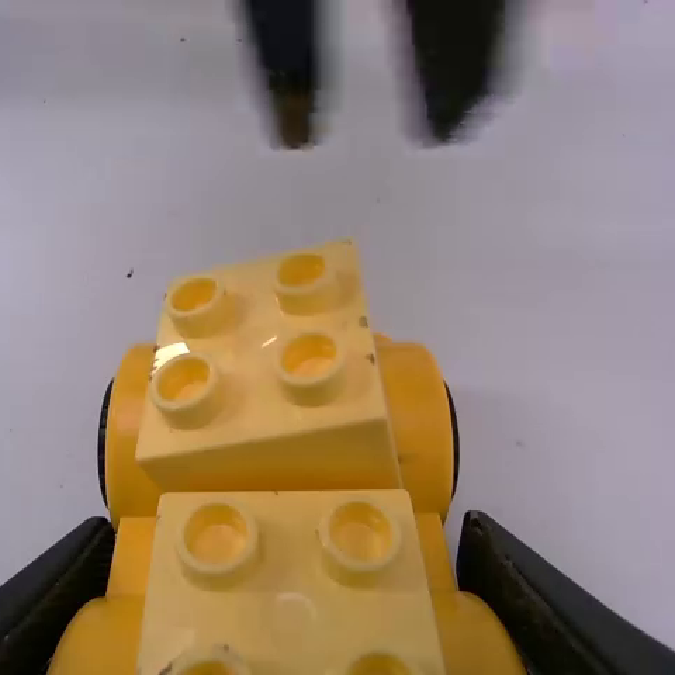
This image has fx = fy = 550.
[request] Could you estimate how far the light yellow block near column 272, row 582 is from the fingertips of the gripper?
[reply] 3.4 cm
